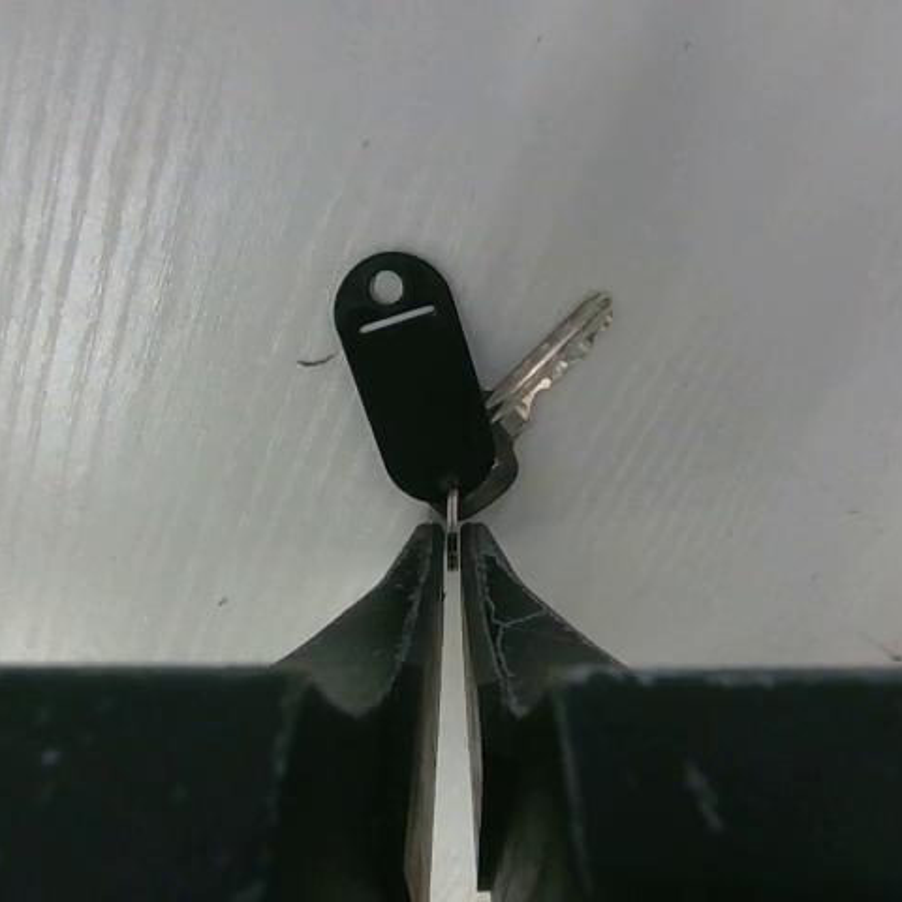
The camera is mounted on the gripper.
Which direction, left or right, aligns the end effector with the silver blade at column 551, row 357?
Right!

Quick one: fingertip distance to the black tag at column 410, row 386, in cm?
Something like 3.3 cm.

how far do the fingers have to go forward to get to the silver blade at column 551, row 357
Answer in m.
0.022 m more.

